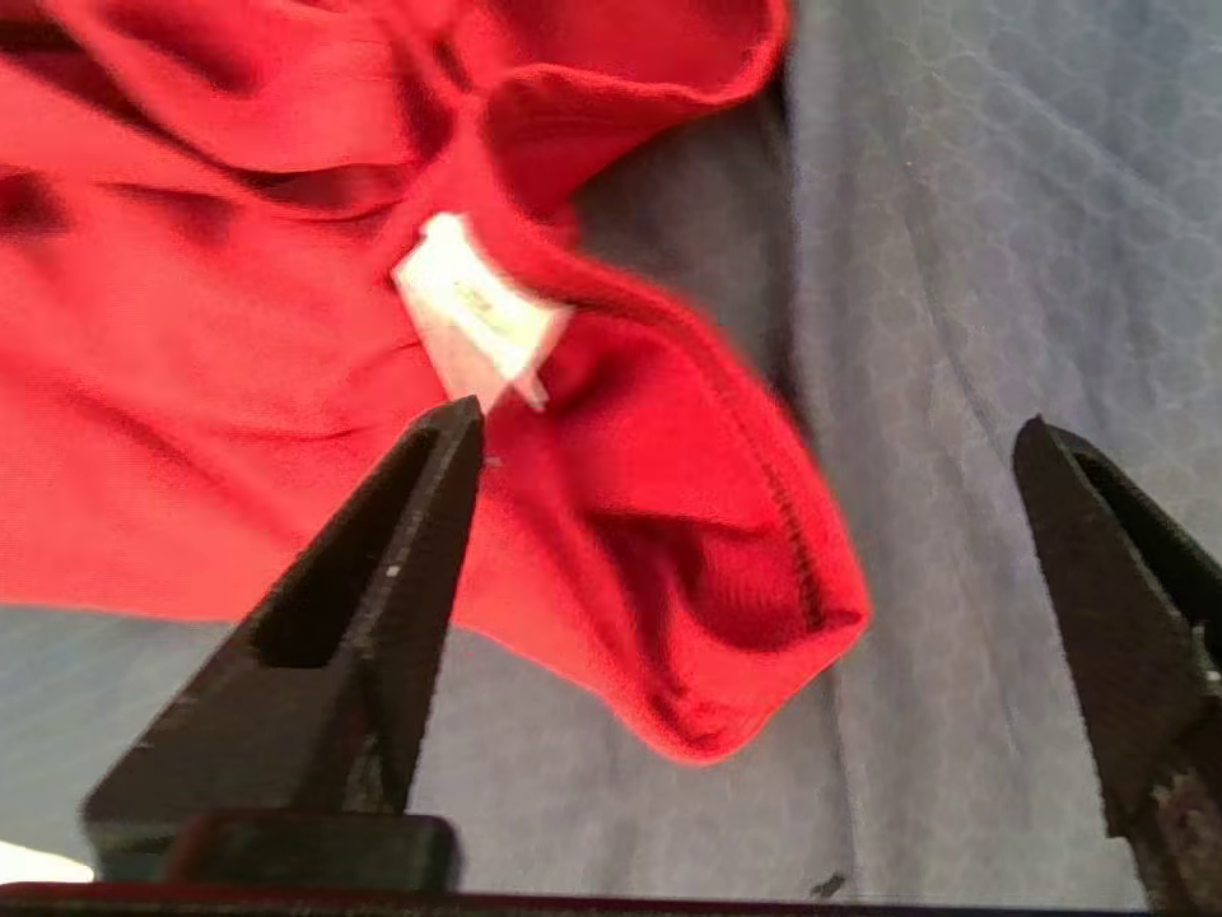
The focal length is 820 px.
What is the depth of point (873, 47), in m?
0.144
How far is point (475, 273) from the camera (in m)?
0.140
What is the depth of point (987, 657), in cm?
16.2
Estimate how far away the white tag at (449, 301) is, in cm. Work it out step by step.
True span ~ 3.1 cm
Edge pixels: (401, 262), (535, 371)
Span in pixels = sqrt((535 - 401)**2 + (371 - 262)**2) = 173 px
Distance from the camera = focal length * true span / span in pixels = 820 * 3.1 / 173 = 14.7 cm
